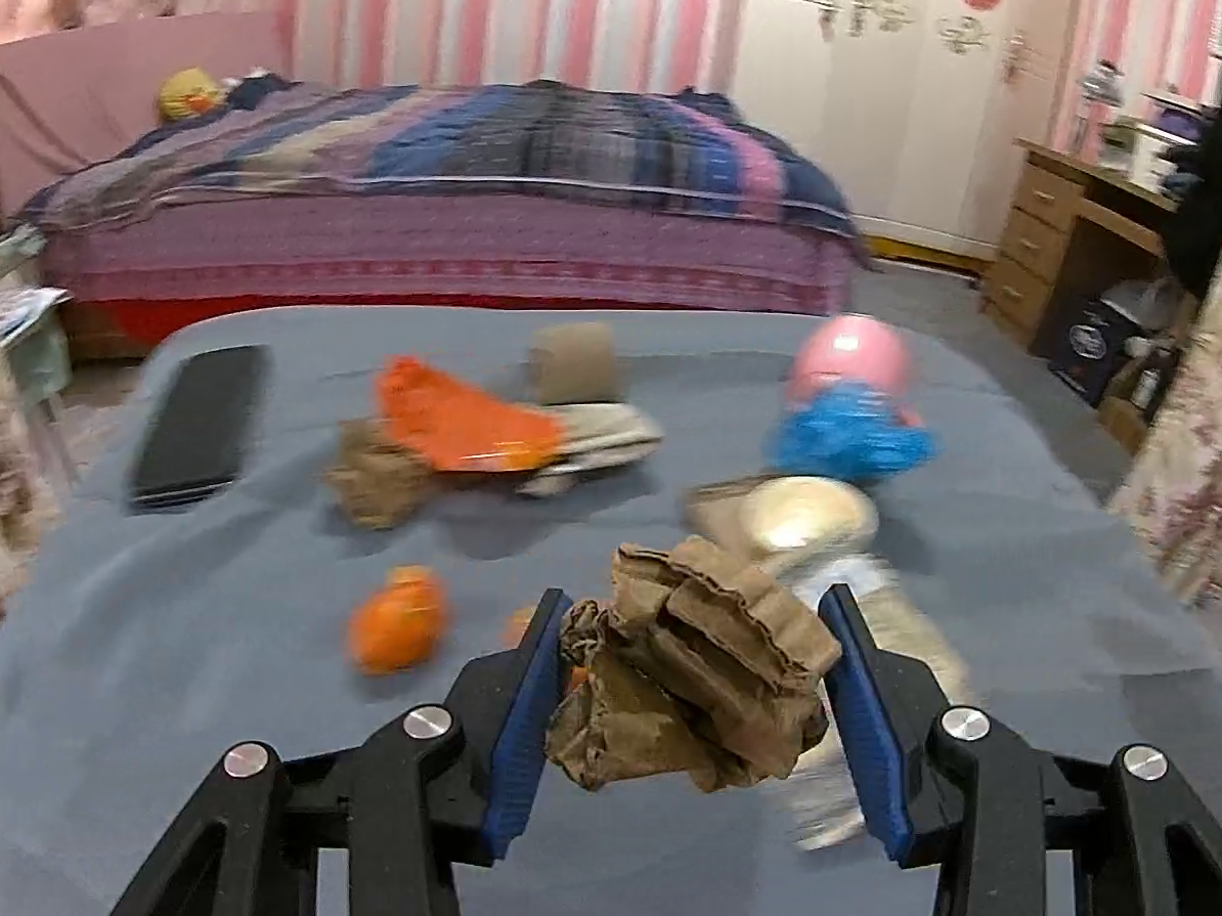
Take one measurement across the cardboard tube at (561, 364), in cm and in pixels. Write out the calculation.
True size ≈ 5.6 cm
Edges: (529, 367), (617, 361)
Size in pixels = √((617 − 529)² + (367 − 361)²) = 88 px
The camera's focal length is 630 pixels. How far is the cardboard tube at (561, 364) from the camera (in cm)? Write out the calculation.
Depth = focal length × true size ÷ size in pixels = 630 × 5.6 ÷ 88 = 40.1 cm
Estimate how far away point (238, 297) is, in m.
1.10
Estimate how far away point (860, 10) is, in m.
2.08
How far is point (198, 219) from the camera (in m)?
0.98
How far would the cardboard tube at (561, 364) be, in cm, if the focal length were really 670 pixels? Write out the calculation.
Depth = focal length × true size ÷ size in pixels = 670 × 5.6 ÷ 88 = 42.6 cm
